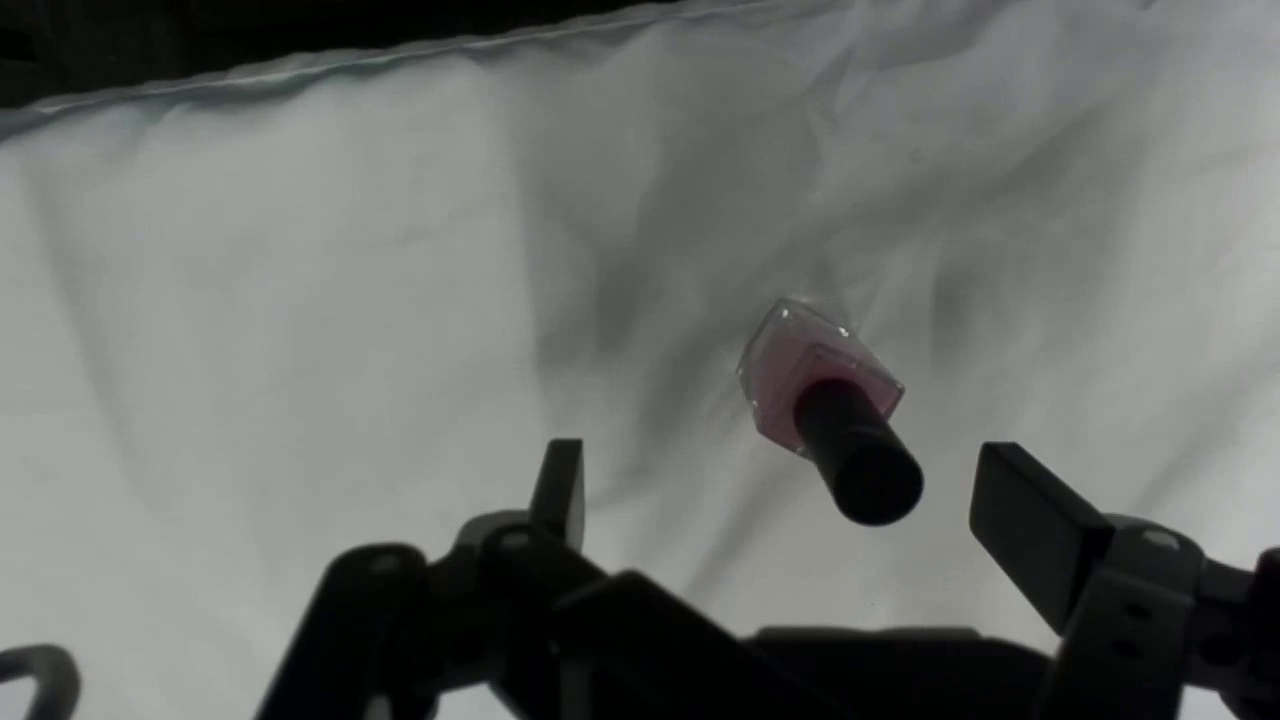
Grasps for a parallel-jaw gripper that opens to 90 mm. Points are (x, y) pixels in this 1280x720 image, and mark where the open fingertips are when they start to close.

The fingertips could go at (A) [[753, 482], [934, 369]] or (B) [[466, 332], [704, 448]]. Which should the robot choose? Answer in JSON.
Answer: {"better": "A", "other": "misses"}

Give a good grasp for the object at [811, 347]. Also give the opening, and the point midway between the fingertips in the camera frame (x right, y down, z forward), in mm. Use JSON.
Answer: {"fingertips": [[761, 464], [915, 376]], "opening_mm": 40, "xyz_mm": [44, 13, 170]}

